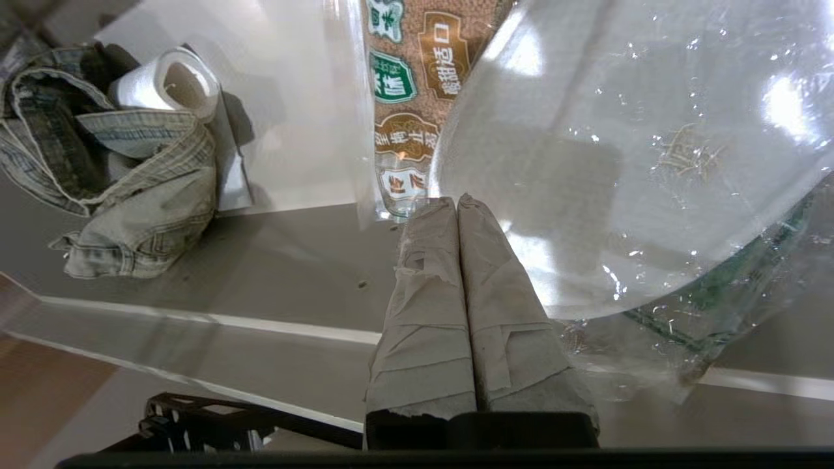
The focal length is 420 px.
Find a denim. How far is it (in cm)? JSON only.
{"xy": [114, 165], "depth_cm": 38.2}
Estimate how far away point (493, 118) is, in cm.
15.8
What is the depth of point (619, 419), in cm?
20.0
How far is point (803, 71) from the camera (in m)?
0.111
